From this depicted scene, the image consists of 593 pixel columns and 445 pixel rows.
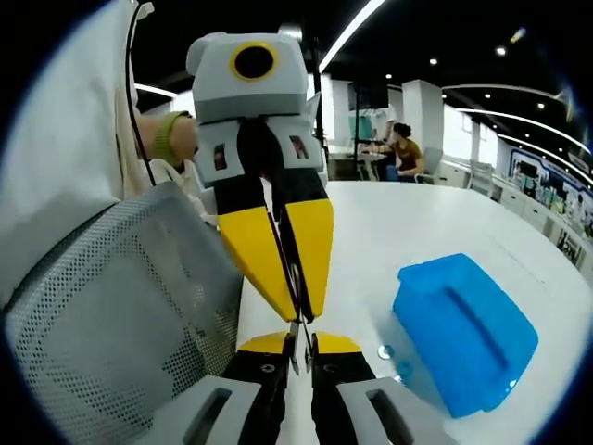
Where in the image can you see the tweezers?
[294, 328]

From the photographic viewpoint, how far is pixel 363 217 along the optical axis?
16.28 inches

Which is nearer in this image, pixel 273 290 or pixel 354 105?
pixel 273 290

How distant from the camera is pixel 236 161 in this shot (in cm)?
9.1

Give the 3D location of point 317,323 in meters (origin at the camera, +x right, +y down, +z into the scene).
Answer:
(0.019, 0.088, 0.186)

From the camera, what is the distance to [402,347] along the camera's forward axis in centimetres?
15.0

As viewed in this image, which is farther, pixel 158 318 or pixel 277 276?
pixel 158 318

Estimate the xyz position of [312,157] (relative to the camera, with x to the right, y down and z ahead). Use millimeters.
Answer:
(7, -43, 99)

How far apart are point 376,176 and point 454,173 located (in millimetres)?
1526

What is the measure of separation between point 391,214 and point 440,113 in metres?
4.142

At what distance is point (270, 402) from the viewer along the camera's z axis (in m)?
0.046

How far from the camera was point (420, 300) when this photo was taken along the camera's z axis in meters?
0.141

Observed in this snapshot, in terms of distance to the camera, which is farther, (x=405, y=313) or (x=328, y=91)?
(x=328, y=91)

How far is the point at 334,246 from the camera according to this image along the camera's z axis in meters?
0.314

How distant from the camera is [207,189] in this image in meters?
0.082

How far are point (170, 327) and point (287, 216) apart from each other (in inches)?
8.03

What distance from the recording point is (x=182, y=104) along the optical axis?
2.781 meters

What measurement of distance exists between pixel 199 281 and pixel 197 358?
0.318 feet
